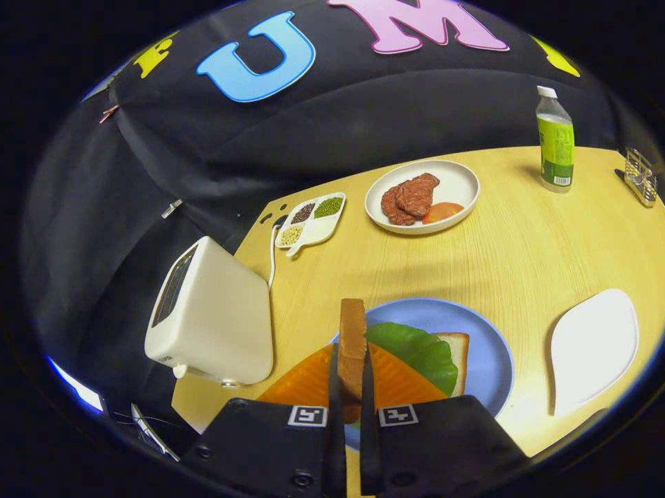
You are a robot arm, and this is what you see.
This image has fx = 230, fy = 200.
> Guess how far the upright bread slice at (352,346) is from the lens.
11.9 cm
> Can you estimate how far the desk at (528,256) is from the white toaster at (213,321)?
36.4 cm
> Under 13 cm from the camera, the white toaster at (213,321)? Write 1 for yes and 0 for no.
0
